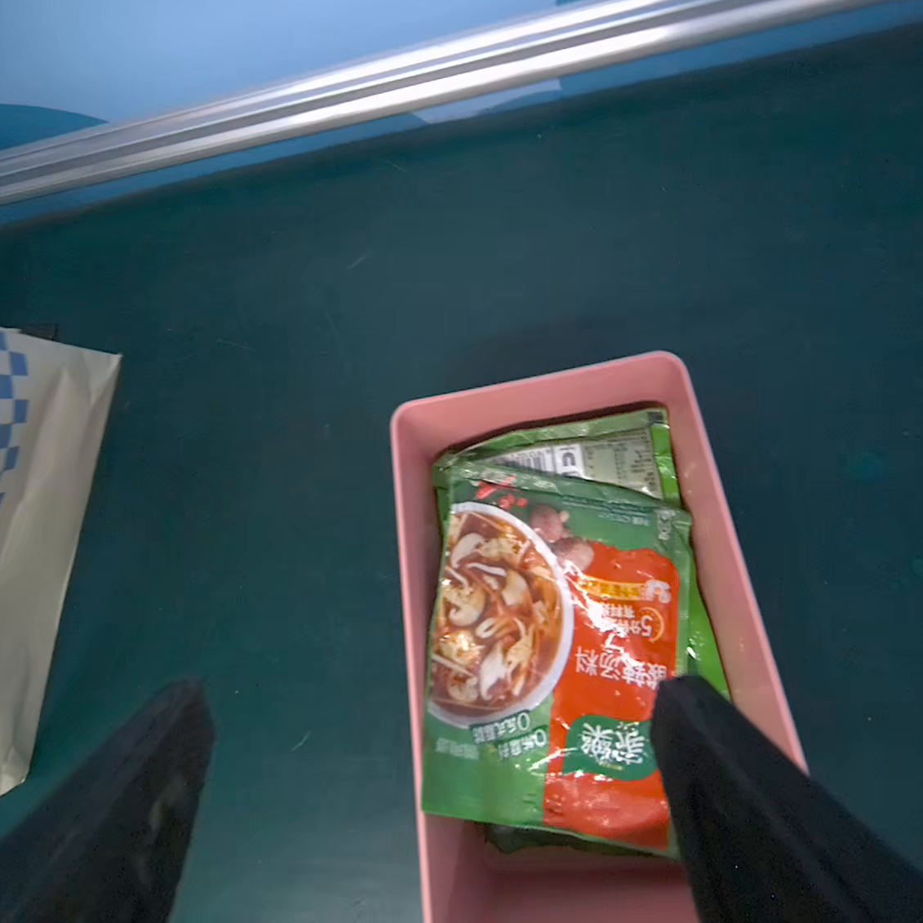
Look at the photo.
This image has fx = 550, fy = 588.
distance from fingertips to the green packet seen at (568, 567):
21cm
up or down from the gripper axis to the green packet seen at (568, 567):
down
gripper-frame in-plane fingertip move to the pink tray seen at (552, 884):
6cm right, 23cm down
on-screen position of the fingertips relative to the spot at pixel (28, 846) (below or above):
above
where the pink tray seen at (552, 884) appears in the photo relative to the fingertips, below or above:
below
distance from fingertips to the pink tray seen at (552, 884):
25cm
